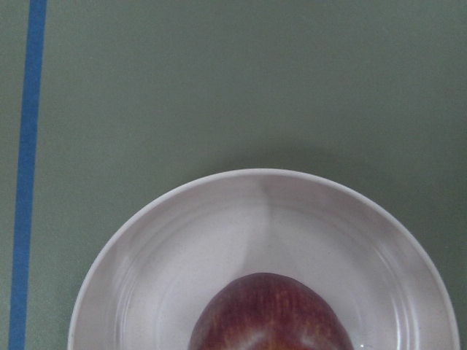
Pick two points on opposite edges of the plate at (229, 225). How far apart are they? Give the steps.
True span ≈ 16.8 cm
Opposite edges: (95, 259), (430, 259)
Span in the image = 430 - 95 = 335 px
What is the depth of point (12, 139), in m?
0.201
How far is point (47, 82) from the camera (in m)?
0.199
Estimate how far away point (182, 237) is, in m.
0.190
